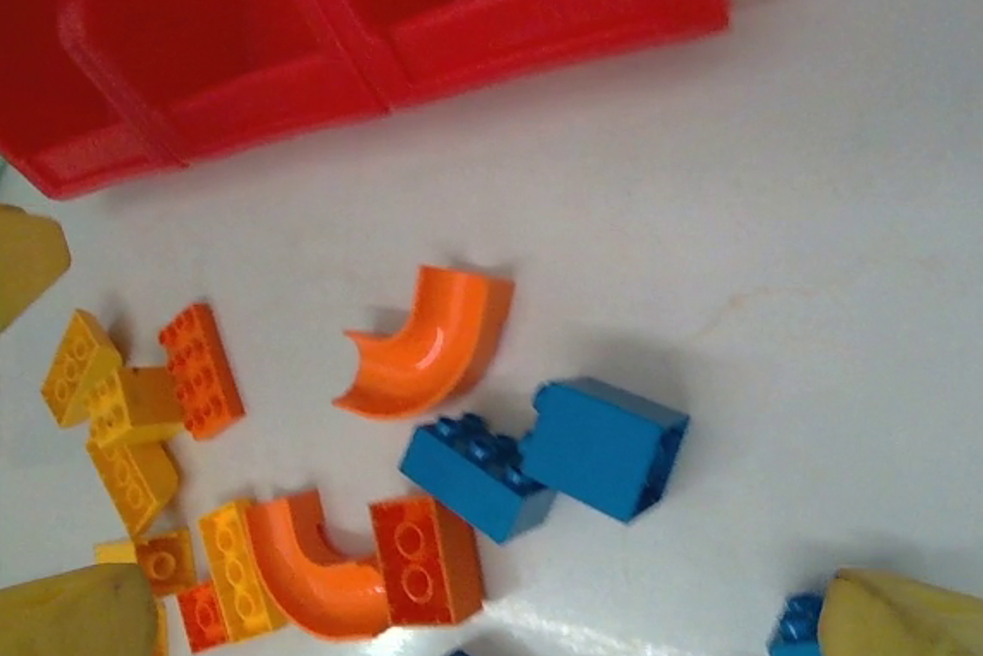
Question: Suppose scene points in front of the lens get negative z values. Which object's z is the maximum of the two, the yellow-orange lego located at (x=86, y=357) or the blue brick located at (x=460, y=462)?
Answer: the blue brick

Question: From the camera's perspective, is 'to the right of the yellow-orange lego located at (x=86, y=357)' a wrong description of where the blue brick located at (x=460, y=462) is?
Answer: no

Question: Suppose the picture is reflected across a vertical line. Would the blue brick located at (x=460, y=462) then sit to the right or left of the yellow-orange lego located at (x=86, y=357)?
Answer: left

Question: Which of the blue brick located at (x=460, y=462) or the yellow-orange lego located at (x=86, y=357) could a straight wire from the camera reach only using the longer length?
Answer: the yellow-orange lego

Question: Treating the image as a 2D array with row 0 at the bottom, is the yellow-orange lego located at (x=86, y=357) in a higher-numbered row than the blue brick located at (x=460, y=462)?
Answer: yes

